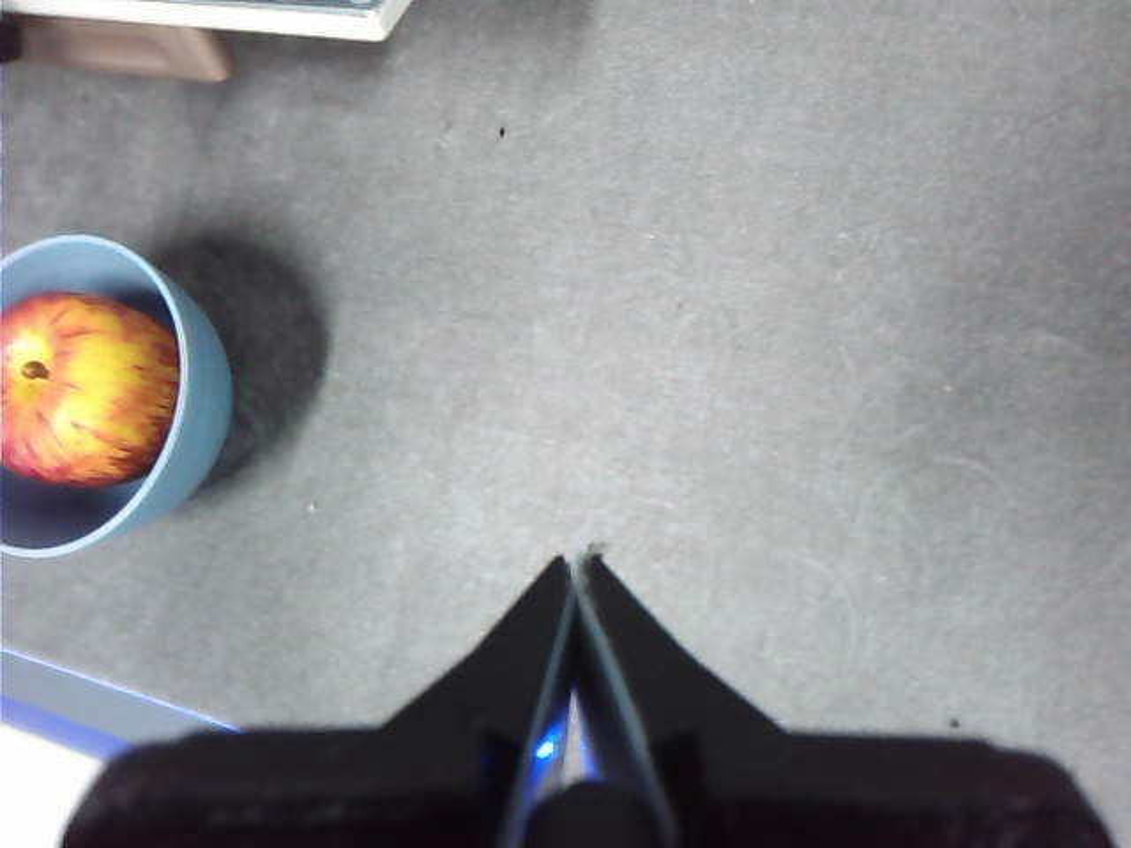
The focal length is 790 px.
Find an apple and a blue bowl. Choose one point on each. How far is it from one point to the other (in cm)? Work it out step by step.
Apple: at (92, 370), depth ≈ 28.6 cm
Blue bowl: at (48, 520), depth ≈ 31.3 cm
Difference across the image ≈ 6.6 cm
Depth difference = 31.3 - 28.6 = 2.7 cm
Total distance = √(difference across the image² + depth difference²) = √(6.6² + 2.7²) = 7.1 cm
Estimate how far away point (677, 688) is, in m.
0.088
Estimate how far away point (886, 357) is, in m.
0.276
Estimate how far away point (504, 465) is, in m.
0.307
